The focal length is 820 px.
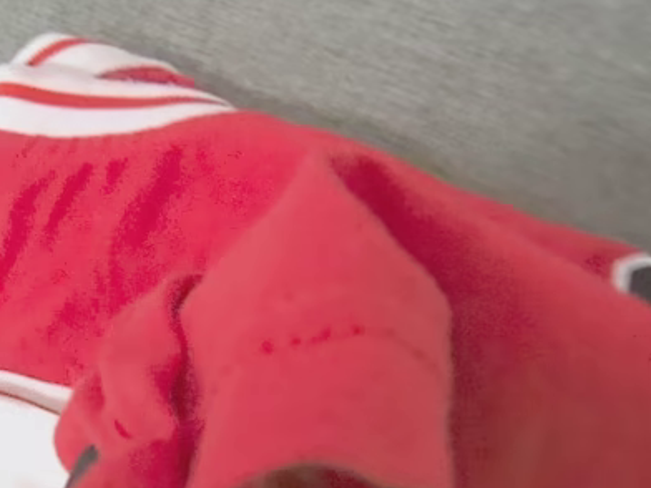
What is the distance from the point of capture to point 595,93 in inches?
7.00

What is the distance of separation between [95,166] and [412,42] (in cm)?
7.5

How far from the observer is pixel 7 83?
19.4 cm

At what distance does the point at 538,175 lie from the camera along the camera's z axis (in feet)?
0.585

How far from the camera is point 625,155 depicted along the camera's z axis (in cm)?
17.3

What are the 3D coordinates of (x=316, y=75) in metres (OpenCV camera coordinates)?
(-0.003, -0.039, 0.202)

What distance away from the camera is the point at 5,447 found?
7.41 inches

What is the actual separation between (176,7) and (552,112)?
101 mm

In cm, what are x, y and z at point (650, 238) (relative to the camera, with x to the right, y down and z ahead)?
(5.8, 0.0, 16.8)

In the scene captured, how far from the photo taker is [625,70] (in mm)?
177

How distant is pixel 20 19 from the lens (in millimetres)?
248

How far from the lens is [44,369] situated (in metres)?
0.186

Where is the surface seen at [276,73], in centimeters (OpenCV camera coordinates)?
(-1.2, -4.1, 20.6)

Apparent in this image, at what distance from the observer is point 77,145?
7.23 inches
